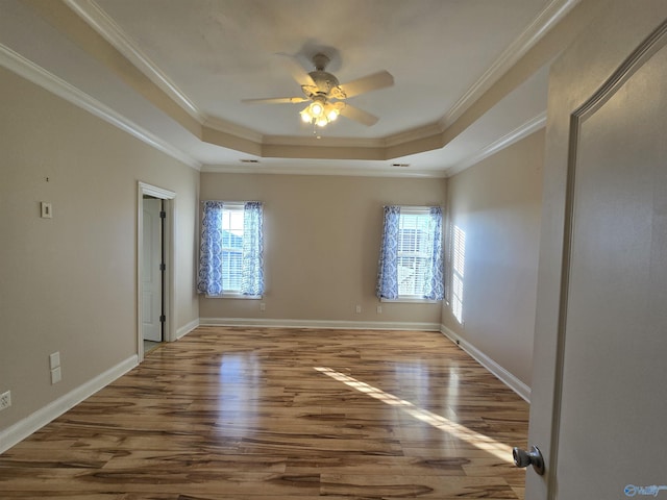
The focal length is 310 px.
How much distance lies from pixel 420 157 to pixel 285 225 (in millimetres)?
2275

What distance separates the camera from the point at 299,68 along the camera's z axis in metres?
2.04

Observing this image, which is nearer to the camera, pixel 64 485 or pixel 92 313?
pixel 64 485

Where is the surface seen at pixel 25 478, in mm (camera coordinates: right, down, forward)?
(-1821, 1353, 1810)

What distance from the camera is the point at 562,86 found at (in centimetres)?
81

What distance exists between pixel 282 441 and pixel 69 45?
2.89 m

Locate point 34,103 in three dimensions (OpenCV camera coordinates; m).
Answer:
(-2.12, -1.04, 2.17)

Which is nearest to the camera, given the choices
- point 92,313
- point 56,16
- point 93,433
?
point 56,16

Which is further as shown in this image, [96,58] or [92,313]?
[92,313]

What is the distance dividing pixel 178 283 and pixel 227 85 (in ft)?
9.21

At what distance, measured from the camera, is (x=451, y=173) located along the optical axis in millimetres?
4738

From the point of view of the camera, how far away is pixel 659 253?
1.63ft

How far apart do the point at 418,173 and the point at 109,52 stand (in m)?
4.01

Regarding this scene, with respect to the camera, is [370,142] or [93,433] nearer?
[93,433]

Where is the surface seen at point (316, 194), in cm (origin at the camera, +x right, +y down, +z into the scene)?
(-28, -89, 491)

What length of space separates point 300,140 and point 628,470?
4.23m

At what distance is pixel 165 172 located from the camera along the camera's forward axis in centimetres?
389

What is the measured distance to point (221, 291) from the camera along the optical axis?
4.91 metres

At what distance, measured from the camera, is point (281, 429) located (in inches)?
91.1

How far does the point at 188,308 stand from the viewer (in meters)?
4.64

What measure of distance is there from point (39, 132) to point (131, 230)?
1251 mm

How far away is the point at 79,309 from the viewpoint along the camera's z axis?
8.52 ft

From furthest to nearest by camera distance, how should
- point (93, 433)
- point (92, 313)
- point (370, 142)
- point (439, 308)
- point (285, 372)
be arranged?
1. point (439, 308)
2. point (370, 142)
3. point (285, 372)
4. point (92, 313)
5. point (93, 433)
